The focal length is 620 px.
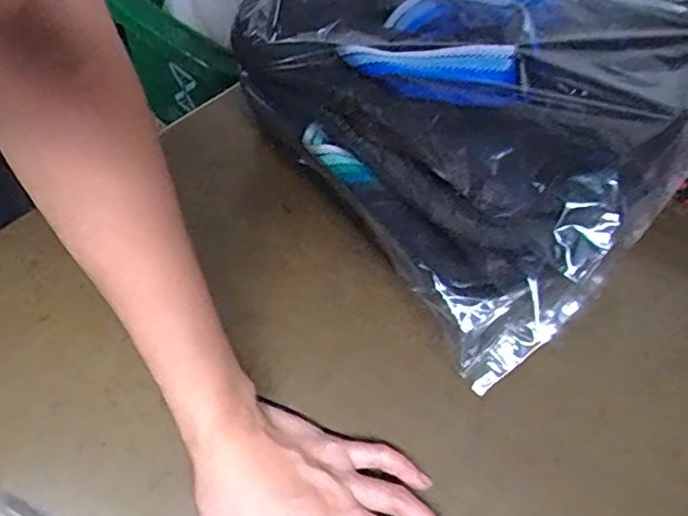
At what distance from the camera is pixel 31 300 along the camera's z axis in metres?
0.400

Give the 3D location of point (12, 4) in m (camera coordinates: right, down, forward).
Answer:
(-0.121, -0.092, 0.213)

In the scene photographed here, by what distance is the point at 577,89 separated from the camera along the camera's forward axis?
1.035 ft

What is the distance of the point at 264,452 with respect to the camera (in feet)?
1.086

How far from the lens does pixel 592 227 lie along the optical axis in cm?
29.5

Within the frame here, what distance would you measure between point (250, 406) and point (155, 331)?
72 mm

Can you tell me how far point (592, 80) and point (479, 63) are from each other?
2.21 inches

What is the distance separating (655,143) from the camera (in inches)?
11.75

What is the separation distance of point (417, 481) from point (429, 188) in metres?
0.164

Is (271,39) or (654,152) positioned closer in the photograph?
(654,152)

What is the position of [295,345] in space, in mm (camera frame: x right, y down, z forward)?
(-33, 59, 419)

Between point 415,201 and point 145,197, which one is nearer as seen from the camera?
point 145,197

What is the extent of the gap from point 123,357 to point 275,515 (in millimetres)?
141

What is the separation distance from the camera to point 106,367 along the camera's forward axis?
14.85 inches

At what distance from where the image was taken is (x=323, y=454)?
343 millimetres

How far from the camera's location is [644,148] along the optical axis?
29.8cm

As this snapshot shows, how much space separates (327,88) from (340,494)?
8.76 inches

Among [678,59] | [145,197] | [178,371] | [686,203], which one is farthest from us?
[686,203]

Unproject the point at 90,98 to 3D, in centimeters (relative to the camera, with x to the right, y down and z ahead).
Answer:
(-10.2, -6.4, 23.9)

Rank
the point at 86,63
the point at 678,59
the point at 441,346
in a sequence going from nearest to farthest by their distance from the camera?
1. the point at 86,63
2. the point at 678,59
3. the point at 441,346

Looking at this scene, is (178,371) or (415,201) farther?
(415,201)

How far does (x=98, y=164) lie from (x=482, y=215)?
192mm

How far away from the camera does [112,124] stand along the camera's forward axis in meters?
0.250
